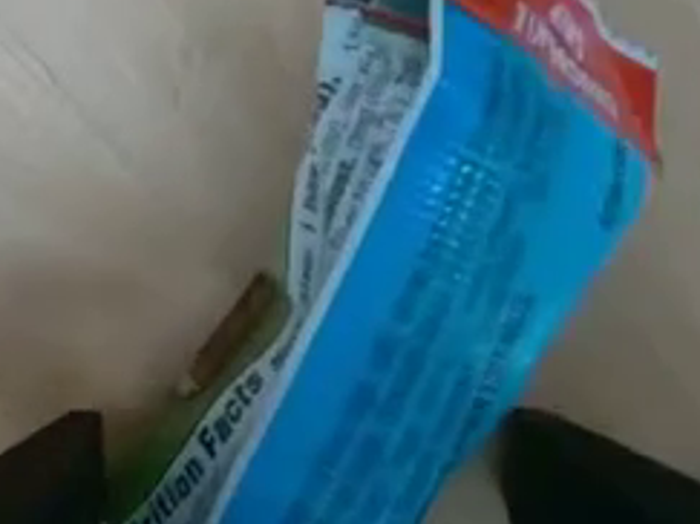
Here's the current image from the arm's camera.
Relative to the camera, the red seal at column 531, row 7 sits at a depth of 86 millimeters.
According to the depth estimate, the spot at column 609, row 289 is 113 millimeters from the camera.
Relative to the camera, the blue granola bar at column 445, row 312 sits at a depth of 84 millimeters.
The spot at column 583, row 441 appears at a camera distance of 97 millimeters.
